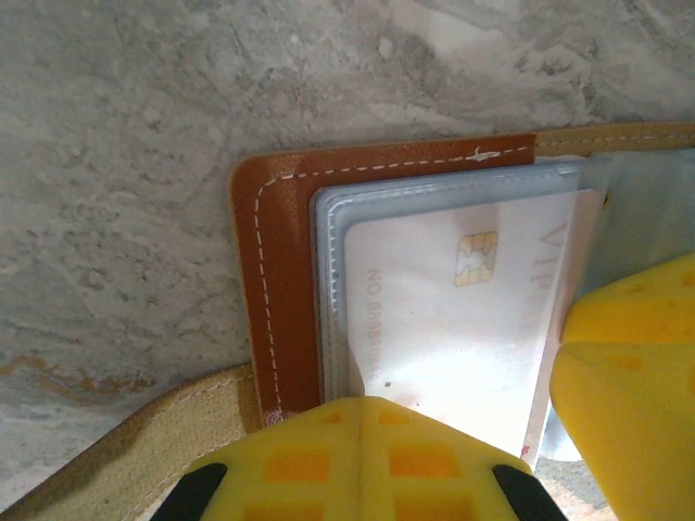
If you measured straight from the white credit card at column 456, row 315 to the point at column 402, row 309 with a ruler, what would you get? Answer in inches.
0.5 inches
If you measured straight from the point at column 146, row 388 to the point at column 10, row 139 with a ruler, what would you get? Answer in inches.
1.9 inches
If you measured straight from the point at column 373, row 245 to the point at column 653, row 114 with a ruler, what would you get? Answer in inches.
2.9 inches
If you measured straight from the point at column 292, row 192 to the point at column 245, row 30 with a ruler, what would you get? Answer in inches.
1.0 inches
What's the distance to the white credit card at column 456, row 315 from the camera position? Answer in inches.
3.5 inches
